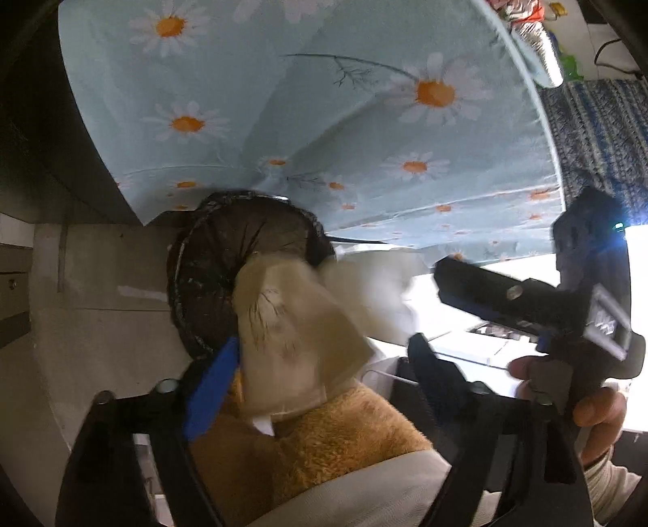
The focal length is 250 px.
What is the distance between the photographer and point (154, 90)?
0.085 metres

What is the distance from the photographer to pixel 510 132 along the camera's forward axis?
10.9 centimetres

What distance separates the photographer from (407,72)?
86mm

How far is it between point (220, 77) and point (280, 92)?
0.034 m

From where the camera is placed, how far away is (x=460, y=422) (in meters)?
0.060

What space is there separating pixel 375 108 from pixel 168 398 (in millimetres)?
169

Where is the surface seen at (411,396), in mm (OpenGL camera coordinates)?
(454, -660, -1148)

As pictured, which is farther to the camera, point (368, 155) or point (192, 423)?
point (368, 155)

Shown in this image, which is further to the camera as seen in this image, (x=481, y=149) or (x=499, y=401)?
(x=481, y=149)

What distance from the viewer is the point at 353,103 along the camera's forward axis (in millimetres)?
119

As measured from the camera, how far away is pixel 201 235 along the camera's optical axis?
1.058ft

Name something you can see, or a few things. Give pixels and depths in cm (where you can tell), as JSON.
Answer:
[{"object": "black liner", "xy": [211, 276], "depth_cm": 39.5}, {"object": "crushed brown paper cup", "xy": [295, 336]}]

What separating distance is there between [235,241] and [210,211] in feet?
0.385

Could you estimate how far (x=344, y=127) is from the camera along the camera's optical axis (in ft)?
0.481

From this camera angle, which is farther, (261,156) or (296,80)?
(261,156)

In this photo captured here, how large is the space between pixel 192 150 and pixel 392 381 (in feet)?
4.659

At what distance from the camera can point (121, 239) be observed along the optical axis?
58.2 cm

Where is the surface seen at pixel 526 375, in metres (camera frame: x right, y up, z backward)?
(0.135, -0.070, -0.116)
